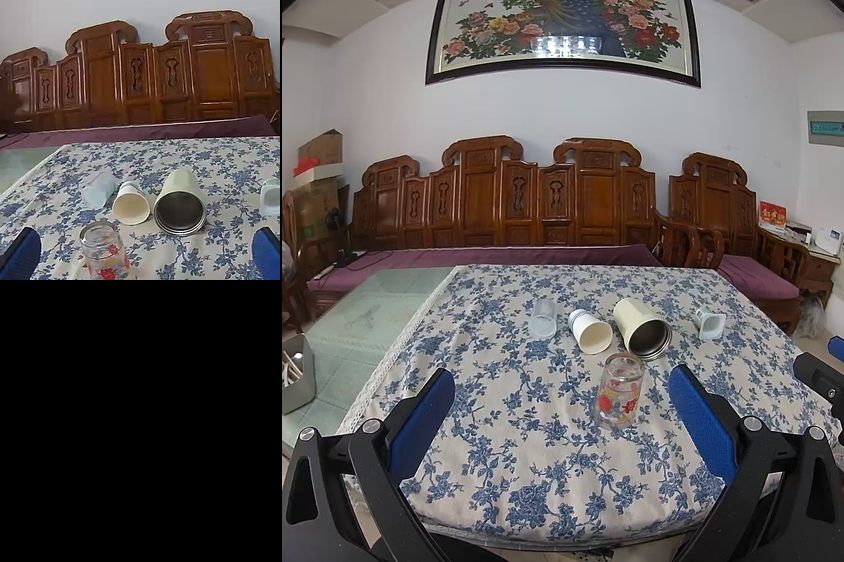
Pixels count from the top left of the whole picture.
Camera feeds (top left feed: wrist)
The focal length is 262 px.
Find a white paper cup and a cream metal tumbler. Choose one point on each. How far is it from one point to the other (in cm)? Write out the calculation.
White paper cup: at (131, 204), depth ≈ 50.0 cm
Cream metal tumbler: at (180, 204), depth ≈ 46.2 cm
Offset in the image plane ≈ 9.2 cm
Depth offset = 50.0 - 46.2 = 3.8 cm
Straight-line distance = √(offset in the image plane² + depth offset²) = √(9.2² + 3.8²) = 10.0 cm
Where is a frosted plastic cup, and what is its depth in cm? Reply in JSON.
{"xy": [99, 190], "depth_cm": 57.0}
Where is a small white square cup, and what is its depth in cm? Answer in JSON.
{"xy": [274, 199], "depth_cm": 45.2}
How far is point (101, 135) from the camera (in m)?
1.484
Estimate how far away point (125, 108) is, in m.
1.614
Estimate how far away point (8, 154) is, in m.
1.060
